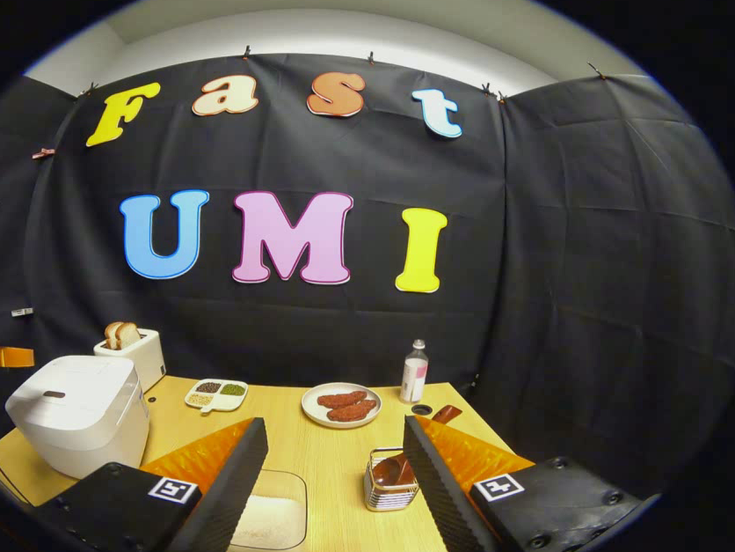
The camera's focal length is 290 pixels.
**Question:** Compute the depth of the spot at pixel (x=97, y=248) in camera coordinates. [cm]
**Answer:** 56.3

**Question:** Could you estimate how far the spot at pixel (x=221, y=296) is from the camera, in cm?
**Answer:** 75.5

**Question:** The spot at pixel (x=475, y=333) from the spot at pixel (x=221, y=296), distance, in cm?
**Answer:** 91.2

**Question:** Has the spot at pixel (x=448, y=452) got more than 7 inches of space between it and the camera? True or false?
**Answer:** false

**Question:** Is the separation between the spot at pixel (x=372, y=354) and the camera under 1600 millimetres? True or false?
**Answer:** true

